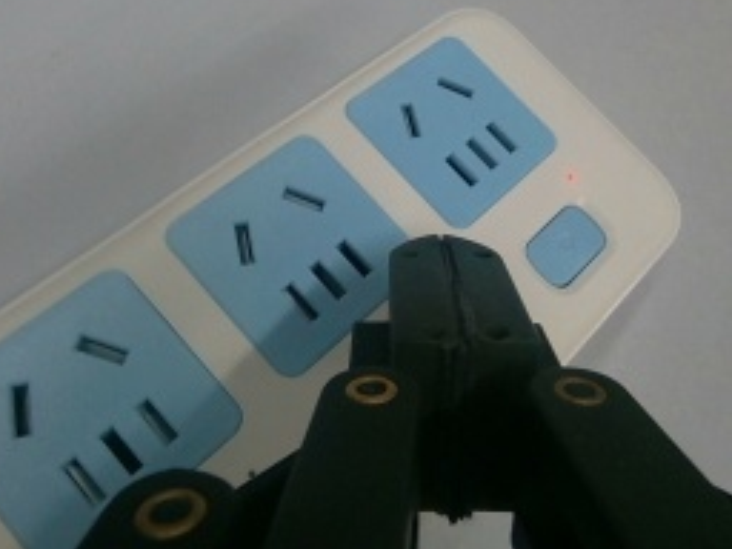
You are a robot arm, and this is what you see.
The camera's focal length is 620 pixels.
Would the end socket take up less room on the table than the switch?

no

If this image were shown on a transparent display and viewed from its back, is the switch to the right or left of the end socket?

left

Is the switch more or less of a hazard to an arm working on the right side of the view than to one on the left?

more

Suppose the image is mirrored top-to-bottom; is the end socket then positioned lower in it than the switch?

yes

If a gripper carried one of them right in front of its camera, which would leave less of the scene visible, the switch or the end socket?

the end socket

